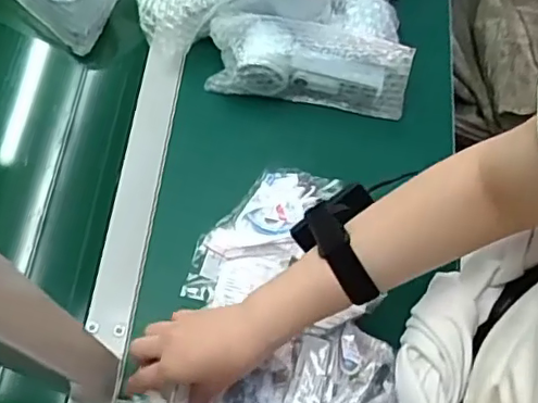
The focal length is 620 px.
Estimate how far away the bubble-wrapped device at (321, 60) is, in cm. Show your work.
Opposite edges: (210, 37), (411, 69)
Physical span: about 21.3 cm
Apparent span = sqrt((411 - 210)^2 + (69 - 37)^2) = 204 px
Depth = focal length * physical span / apparent span = 620 * 21.3 / 204 = 64.7 cm
